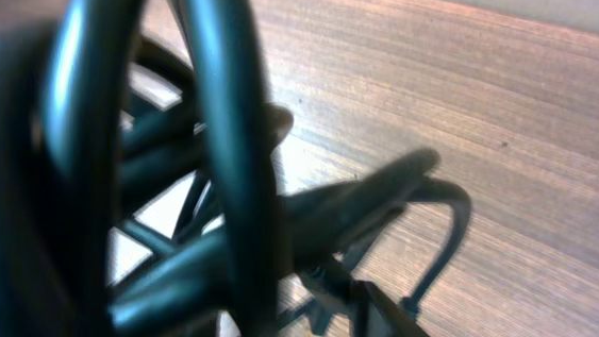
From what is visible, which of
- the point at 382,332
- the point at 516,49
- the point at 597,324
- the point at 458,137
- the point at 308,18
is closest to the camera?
the point at 382,332

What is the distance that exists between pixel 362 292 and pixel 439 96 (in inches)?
12.52

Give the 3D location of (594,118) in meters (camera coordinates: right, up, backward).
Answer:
(0.270, 0.046, -0.320)

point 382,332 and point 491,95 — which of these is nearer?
point 382,332

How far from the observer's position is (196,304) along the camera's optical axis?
62 mm

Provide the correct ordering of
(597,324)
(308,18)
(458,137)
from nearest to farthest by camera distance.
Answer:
1. (597,324)
2. (458,137)
3. (308,18)

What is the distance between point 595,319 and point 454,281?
3.84 inches

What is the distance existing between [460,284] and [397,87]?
204 mm

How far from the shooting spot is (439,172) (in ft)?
1.07

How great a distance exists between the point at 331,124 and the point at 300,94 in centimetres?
5.5

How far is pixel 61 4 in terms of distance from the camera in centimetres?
55.4

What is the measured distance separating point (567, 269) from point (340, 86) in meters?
0.26

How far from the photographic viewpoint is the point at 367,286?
87 mm

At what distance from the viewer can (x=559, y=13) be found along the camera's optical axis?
0.36 metres

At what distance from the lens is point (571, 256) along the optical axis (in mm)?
278

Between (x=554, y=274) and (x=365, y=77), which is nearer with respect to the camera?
(x=554, y=274)

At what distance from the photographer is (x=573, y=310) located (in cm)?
26.3

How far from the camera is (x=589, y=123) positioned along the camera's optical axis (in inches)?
12.56

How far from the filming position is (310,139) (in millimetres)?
365

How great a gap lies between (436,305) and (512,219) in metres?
0.10

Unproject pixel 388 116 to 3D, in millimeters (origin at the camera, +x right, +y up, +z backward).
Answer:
(92, 54, -359)

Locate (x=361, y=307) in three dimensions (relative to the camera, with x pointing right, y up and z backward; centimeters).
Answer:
(1.6, -3.6, -8.8)
